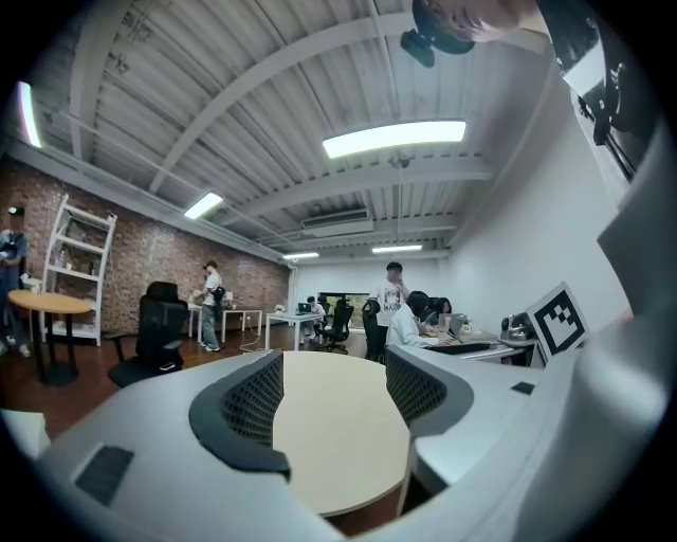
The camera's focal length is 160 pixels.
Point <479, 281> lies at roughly 2.63 metres from the camera.
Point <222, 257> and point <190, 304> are 1.64 metres apart.
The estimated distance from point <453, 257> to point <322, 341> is 4.36 metres.
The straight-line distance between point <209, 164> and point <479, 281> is 5.32 metres.
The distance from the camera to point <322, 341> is 4.01 metres.
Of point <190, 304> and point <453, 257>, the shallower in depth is point <190, 304>.
